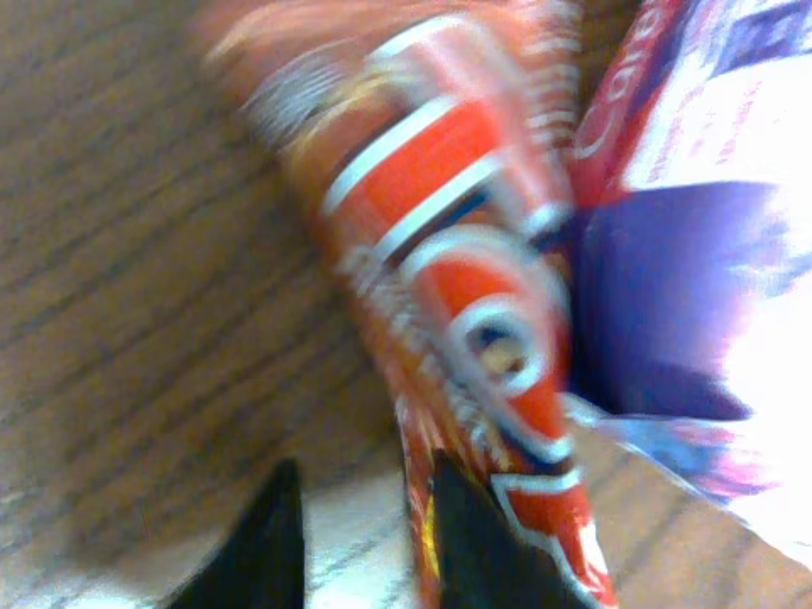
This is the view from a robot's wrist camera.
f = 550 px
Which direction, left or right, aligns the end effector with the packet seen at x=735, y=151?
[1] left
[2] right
2
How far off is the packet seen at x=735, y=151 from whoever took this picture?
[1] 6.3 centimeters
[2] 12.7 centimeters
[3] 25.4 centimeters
1
